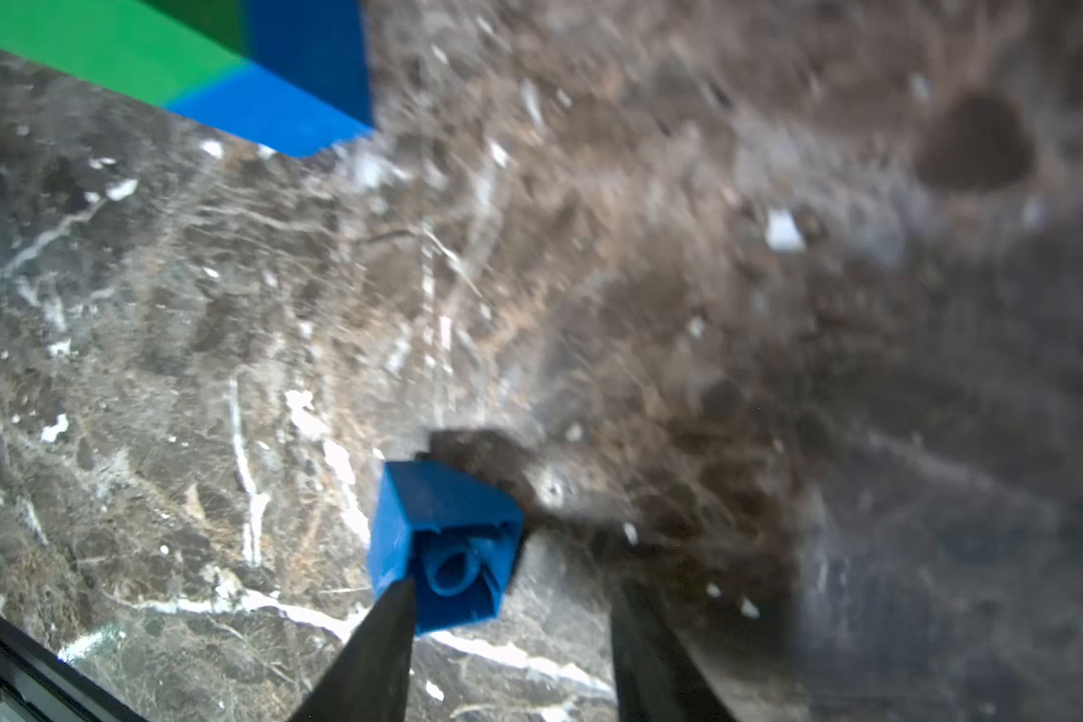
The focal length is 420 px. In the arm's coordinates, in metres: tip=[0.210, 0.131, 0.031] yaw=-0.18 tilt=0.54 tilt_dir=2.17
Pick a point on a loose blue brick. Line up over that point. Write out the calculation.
Loose blue brick: pixel (444, 537)
Spot straight below the gripper: (540, 547)
Offset right in the picture ~ -0.020 m
Offset up in the picture ~ 0.006 m
Picture right, in the arm's axes = (cos(yaw), sin(yaw)) = (cos(-0.18), sin(-0.18)) = (0.984, -0.179)
Picture up, in the arm's axes = (-sin(yaw), cos(yaw)) = (0.179, 0.984)
Move = offset right * picture right + offset up * picture up = -0.020 * (0.984, -0.179) + 0.006 * (0.179, 0.984) = (-0.019, 0.009) m
New position = tip + move = (0.210, 0.131) + (-0.019, 0.009) = (0.191, 0.140) m
Length of the move = sqrt((-0.019)**2 + 0.009**2) = 0.021 m
Already lined up (within 0.02 m)? 0.021 >= 0.02, so no
